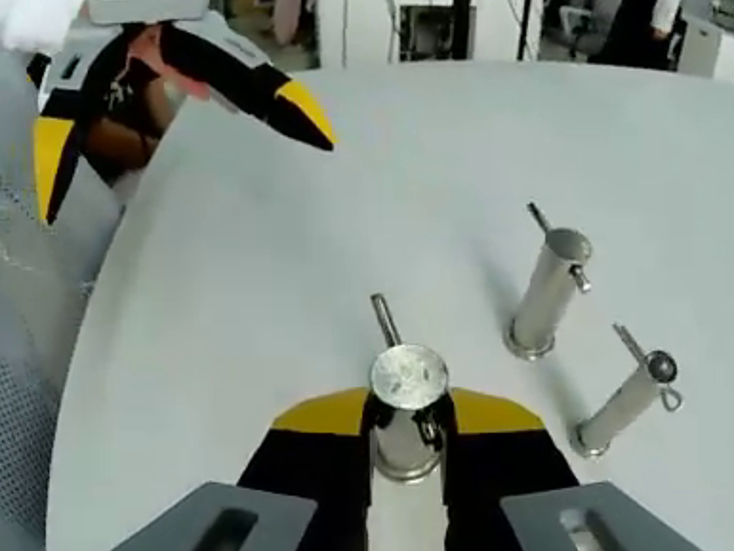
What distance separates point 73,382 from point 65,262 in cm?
10.0cm
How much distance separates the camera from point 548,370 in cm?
17.5cm
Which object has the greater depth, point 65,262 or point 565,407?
Point 65,262
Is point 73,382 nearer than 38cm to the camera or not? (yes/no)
Yes
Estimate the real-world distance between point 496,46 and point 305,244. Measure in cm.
195.7cm
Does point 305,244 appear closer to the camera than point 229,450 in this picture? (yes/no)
No
